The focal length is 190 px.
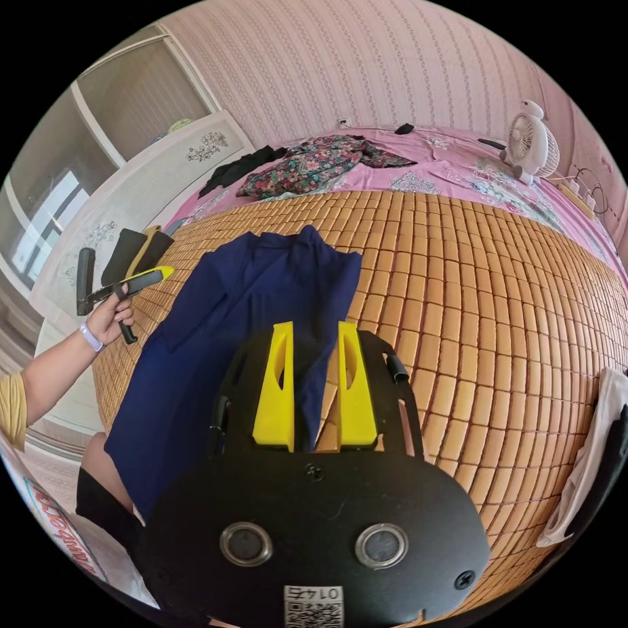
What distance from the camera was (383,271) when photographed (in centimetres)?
25.9

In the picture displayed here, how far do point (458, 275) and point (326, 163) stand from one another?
490 mm

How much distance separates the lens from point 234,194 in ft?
2.39

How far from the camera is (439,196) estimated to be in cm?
31.5

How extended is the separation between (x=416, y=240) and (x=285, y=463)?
12.83 inches

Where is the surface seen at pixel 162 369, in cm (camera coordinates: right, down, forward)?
(-30.7, 10.8, 30.4)

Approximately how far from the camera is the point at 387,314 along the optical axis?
225mm

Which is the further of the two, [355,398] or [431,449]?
[431,449]

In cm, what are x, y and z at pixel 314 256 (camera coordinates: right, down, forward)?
(0.0, -9.3, 30.4)

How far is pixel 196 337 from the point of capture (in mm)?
317

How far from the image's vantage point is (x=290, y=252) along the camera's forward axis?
1.091ft

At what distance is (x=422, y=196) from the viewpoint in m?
0.33

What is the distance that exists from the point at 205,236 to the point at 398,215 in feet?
1.94

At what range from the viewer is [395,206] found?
1.085 feet

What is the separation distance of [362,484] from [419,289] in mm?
239

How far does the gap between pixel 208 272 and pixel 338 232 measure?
28.7 cm

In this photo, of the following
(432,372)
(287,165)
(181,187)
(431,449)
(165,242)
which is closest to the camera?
(431,449)

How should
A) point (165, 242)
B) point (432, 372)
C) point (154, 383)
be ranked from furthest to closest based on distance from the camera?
1. point (165, 242)
2. point (154, 383)
3. point (432, 372)

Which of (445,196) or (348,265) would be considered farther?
(445,196)

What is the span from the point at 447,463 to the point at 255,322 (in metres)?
0.30

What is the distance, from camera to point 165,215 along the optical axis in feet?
3.05

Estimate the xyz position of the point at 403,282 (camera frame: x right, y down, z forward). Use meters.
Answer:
(0.120, -0.044, 0.240)

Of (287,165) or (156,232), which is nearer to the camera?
(287,165)
